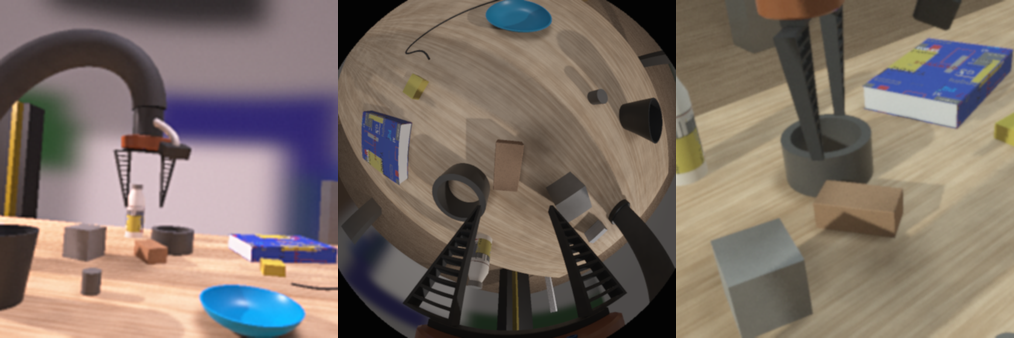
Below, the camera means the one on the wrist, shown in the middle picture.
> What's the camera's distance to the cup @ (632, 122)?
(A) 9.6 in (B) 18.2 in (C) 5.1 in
(C)
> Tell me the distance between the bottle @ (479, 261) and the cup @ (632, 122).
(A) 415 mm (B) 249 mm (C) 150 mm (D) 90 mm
(A)
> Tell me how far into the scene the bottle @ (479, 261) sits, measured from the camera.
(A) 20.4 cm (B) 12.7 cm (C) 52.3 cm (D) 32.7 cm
(A)
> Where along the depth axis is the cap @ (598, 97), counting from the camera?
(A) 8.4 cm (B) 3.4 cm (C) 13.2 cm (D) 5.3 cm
(C)
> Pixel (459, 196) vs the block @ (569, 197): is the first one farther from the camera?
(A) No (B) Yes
(B)
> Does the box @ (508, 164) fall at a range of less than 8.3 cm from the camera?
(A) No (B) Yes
(A)
